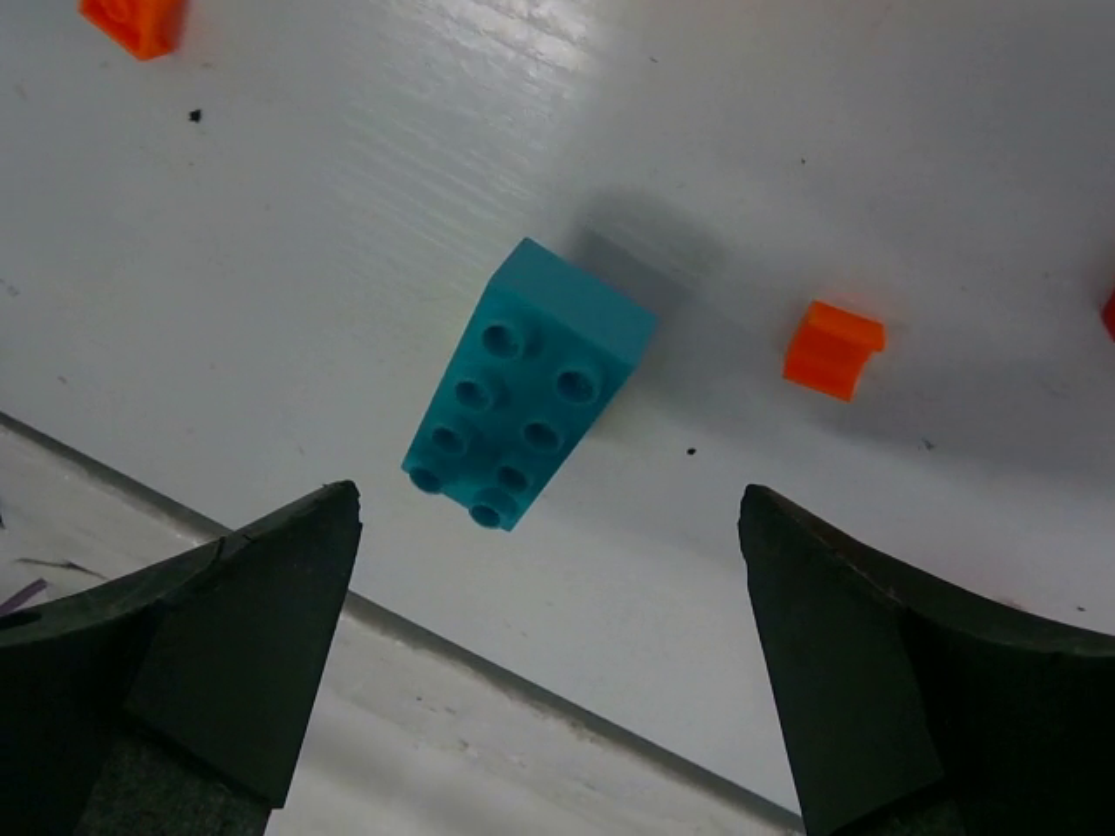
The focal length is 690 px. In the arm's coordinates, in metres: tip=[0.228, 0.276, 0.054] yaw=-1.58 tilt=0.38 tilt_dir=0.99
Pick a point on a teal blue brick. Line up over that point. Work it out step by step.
Teal blue brick: at (551, 343)
Spot straight below the gripper: (551, 491)
Gap right in the picture ≈ 0.001 m
Gap up in the picture ≈ 0.037 m
Picture right, in the arm's axes = (cos(yaw), sin(yaw)) = (cos(-1.58), sin(-1.58)) = (-0.009, -1.000)
Picture up, in the arm's axes = (-sin(yaw), cos(yaw)) = (1.000, -0.009)
Move = gap right * picture right + gap up * picture up = 0.001 * (-0.009, -1.000) + 0.037 * (1.000, -0.009) = (0.037, -0.001) m
Target = tip + move = (0.228, 0.276) + (0.037, -0.001) = (0.265, 0.275) m
Distance to move = sqrt(0.037^2 + (-0.001)^2) = 0.037 m
Lined up already (within 0.02 m)? 0.037 >= 0.02, so no
